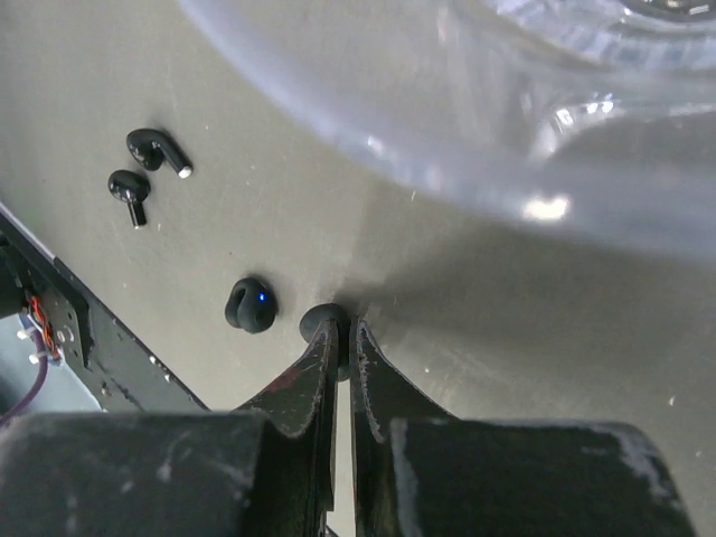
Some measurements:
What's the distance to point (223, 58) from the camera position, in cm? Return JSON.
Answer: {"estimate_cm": 15.4}
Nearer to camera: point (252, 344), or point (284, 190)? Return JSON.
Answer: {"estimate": "point (284, 190)"}
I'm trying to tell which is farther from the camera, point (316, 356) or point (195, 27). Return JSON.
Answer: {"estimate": "point (195, 27)"}
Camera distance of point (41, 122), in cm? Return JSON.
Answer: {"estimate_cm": 26.0}
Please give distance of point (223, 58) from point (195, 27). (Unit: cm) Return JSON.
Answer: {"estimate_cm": 1.7}
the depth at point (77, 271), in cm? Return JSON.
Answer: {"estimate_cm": 31.1}
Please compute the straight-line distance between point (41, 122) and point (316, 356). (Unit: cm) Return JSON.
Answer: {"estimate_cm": 26.0}
